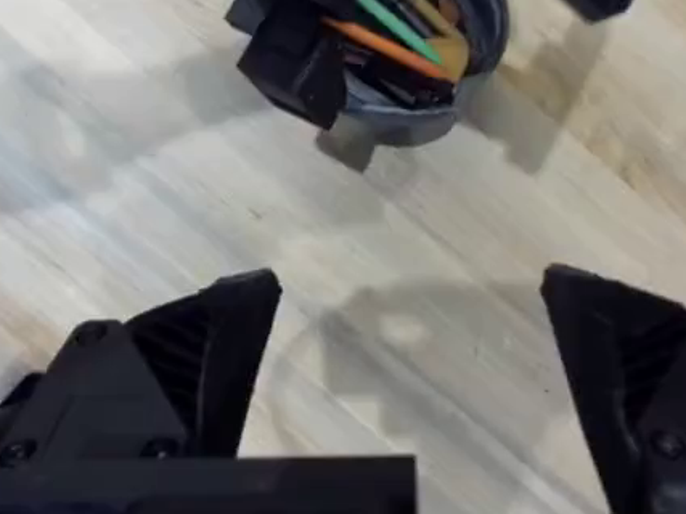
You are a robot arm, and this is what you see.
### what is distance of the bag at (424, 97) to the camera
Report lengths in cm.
About 42.7 centimetres.

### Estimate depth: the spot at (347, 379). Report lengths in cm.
About 46.4 centimetres.

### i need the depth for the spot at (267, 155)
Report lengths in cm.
About 46.8 centimetres.

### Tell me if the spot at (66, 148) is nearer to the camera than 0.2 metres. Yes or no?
No.

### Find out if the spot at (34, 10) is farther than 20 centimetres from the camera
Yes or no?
Yes.

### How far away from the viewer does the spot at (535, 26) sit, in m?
About 0.454 metres.

